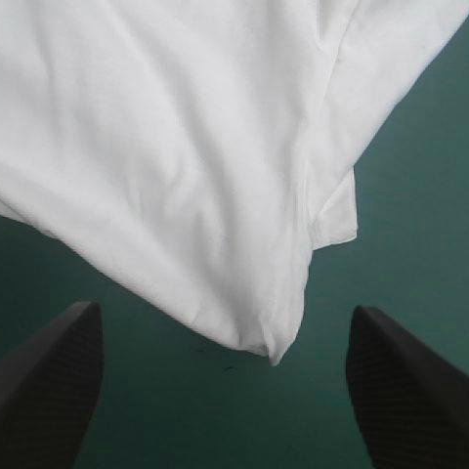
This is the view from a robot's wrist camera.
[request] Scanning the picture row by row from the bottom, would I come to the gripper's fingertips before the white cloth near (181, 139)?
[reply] yes
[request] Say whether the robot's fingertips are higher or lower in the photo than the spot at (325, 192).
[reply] lower
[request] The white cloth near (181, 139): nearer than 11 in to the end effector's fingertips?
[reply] yes
